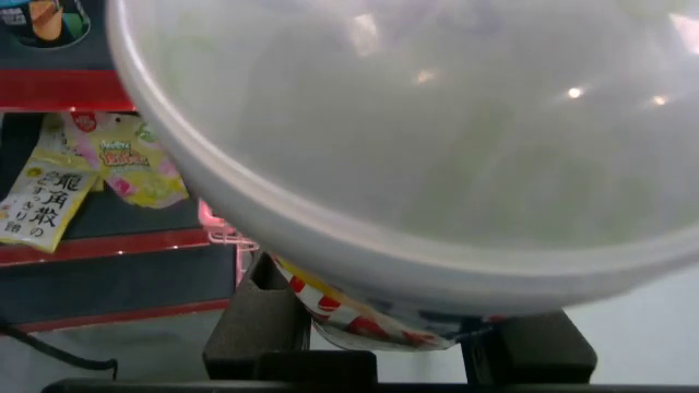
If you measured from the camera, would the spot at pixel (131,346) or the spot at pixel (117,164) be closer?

spot at pixel (117,164)

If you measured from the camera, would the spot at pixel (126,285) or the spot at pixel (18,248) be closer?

spot at pixel (18,248)

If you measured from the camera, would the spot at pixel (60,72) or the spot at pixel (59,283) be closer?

spot at pixel (60,72)

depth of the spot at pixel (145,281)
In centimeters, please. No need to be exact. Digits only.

102

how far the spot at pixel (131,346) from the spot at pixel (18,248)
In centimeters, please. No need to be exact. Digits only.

52

